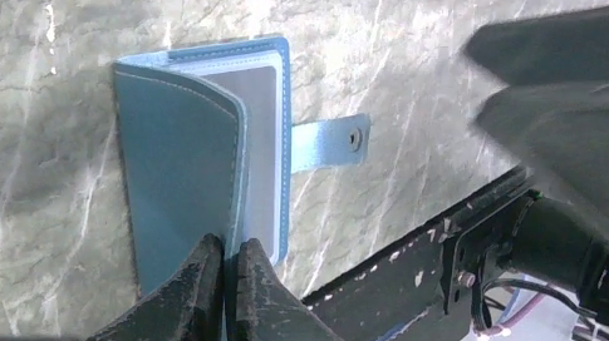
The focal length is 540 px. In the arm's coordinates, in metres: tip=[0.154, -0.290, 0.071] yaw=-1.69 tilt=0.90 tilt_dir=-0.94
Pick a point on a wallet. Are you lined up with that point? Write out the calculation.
Wallet: pixel (215, 148)
Where the gripper would land, going straight down: (167, 213)
Offset right in the picture ≈ 0.001 m
Offset up in the picture ≈ 0.026 m
Picture right, in the arm's axes = (cos(yaw), sin(yaw)) = (cos(-1.69), sin(-1.69)) = (-0.119, -0.993)
Picture up, in the arm's axes = (-sin(yaw), cos(yaw)) = (0.993, -0.119)
Move = offset right * picture right + offset up * picture up = 0.001 * (-0.119, -0.993) + 0.026 * (0.993, -0.119) = (0.026, -0.004) m
New position = tip + move = (0.154, -0.290) + (0.026, -0.004) = (0.180, -0.294) m
Distance to move = sqrt(0.026^2 + (-0.004)^2) = 0.026 m
Lined up (within 0.02 m)? 0.026 >= 0.02, so no
